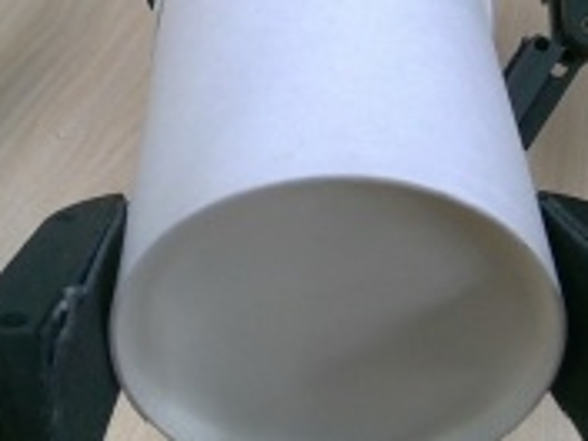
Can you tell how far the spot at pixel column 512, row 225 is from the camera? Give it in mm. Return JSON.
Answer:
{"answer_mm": 77}
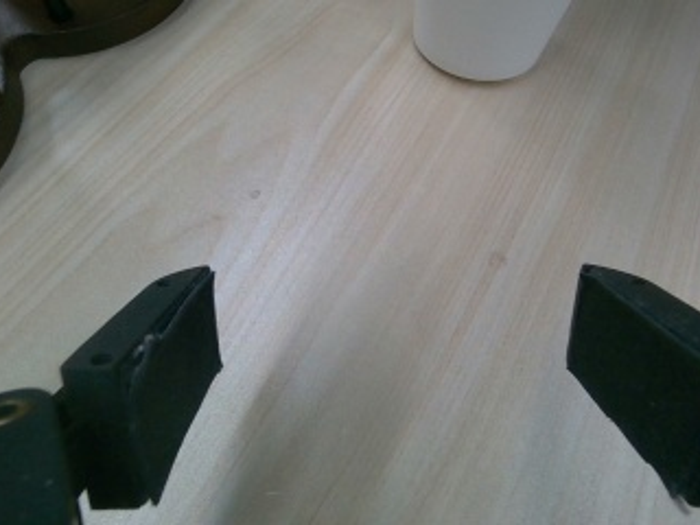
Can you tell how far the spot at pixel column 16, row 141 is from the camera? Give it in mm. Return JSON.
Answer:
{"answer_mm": 161}
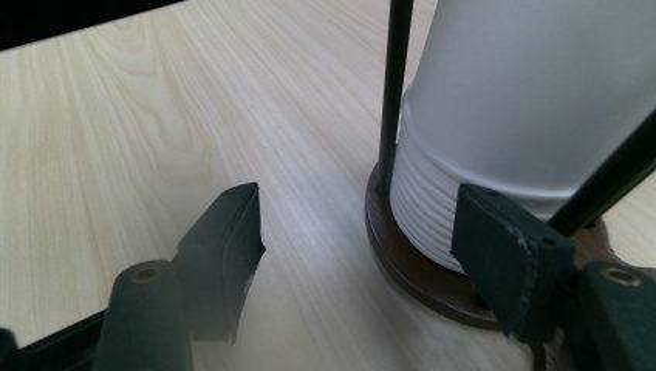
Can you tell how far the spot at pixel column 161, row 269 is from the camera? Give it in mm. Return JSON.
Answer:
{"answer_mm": 65}
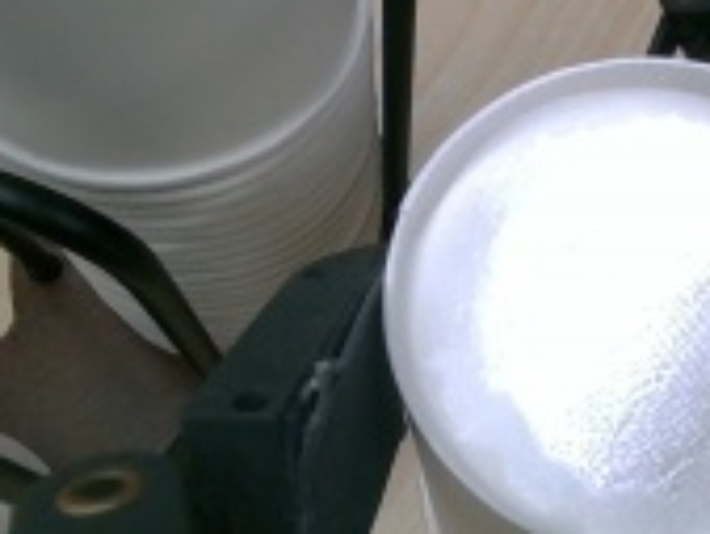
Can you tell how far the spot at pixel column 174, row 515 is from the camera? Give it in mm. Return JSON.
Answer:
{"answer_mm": 67}
